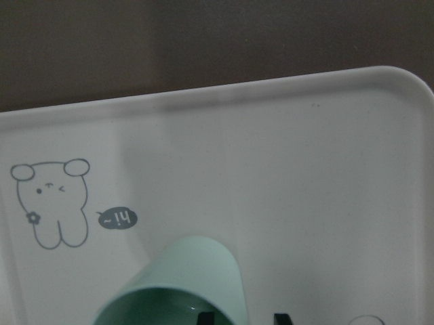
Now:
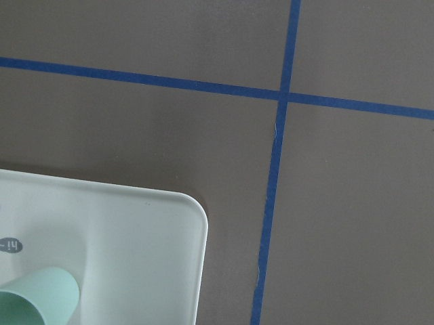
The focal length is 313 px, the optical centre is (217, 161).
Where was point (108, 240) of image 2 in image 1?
[262, 178]
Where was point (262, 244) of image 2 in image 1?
out of view
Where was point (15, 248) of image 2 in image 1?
[127, 220]
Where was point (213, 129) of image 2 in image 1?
out of view
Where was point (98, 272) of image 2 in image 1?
[258, 231]
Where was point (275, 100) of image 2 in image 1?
out of view
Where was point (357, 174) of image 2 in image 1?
out of view
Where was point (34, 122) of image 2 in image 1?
[103, 20]
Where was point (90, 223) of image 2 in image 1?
[229, 158]
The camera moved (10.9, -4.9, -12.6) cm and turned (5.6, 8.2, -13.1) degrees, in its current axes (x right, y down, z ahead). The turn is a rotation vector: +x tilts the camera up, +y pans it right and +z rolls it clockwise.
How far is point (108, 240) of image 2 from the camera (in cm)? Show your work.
In image 1: (262, 178)
Lens distortion: small
Without the rotation = (262, 178) rotated by (-5.6, -8.2, 13.1) degrees = (209, 213)
Shift in x = 209 - 108 = 101 px
Pixels from centre = 209 - 217 = -8 px
Depth = (focal length * move right - pixels from centre * move ahead) / shift = (313 * 10.9 - (-8) * (-12.6)) / 101 = (3411.7 - 100.8) / 101 = 3310.9 / 101 = 32.8 cm
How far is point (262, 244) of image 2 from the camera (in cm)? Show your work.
In image 1: out of view, so can't triangulate
Estimated depth ≈ 33.2 cm
